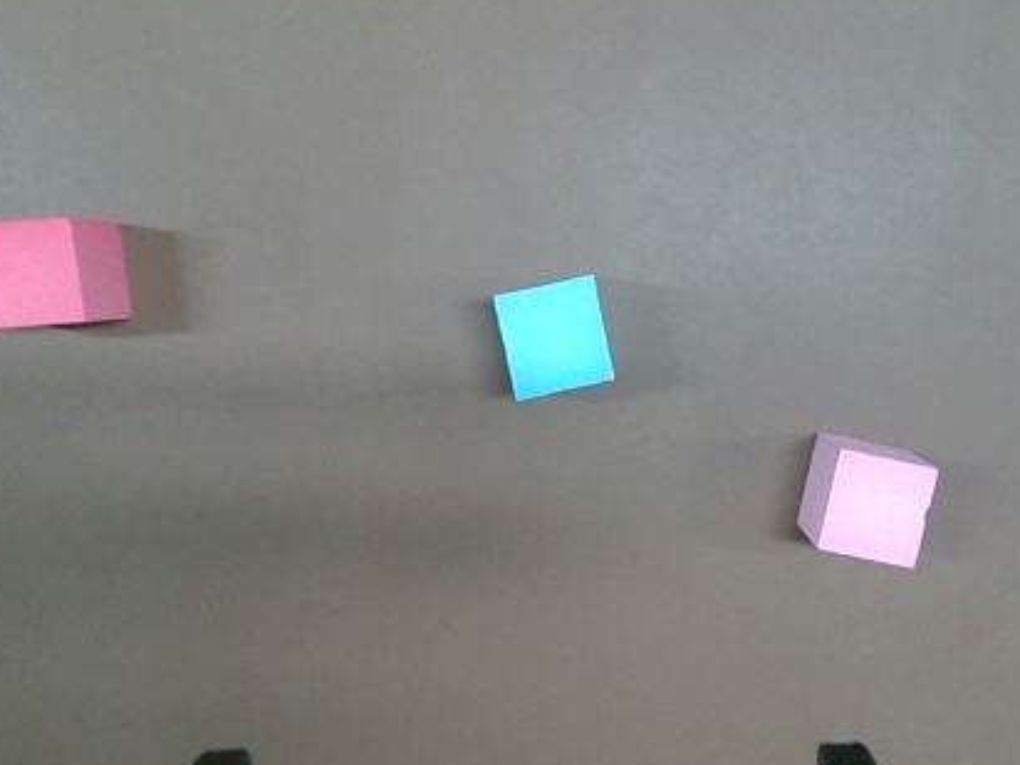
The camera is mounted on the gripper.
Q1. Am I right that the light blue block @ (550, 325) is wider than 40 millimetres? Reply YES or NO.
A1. YES

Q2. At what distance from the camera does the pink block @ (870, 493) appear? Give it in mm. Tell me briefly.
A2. About 556 millimetres from the camera.

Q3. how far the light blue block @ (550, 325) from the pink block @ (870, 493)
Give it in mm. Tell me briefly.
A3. Around 209 millimetres.

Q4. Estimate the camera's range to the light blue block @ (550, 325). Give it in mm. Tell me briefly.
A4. It's roughly 540 millimetres from the lens.

